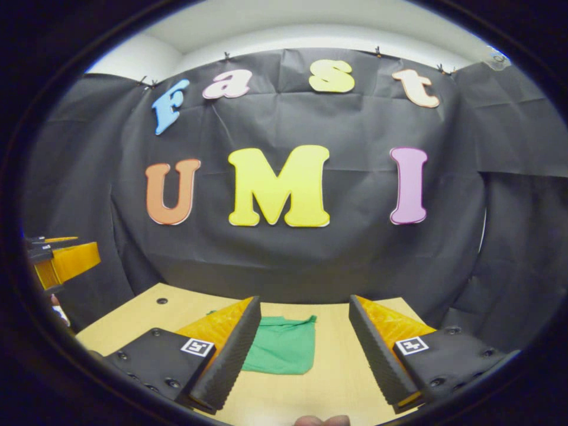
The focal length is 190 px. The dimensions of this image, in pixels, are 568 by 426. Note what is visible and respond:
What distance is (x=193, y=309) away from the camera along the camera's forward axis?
555 mm

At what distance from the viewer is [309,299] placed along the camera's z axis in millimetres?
650

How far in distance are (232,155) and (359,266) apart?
644mm

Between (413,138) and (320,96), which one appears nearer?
(413,138)

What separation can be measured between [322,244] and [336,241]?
4.8 centimetres

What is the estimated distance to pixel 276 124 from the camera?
637mm

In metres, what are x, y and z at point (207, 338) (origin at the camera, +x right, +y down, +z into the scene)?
(-0.041, 0.070, 0.069)

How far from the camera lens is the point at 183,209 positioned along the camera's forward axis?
67.3 cm

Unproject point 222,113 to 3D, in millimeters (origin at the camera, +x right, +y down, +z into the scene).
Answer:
(-266, -467, 664)

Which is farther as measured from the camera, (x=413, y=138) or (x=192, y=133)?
(x=192, y=133)

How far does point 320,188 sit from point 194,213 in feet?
1.570

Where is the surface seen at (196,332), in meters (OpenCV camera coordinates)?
(-0.049, 0.070, 0.074)

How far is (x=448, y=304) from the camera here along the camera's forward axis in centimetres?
54.8

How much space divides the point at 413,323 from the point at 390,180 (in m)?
0.608

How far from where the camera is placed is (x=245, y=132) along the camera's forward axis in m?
0.651

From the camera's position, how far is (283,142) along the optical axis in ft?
2.065

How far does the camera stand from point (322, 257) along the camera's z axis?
61.0cm

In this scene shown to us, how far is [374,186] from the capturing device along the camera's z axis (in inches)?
22.63

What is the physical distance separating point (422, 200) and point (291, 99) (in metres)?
0.671

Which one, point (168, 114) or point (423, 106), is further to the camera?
point (168, 114)

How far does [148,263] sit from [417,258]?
45.85 inches
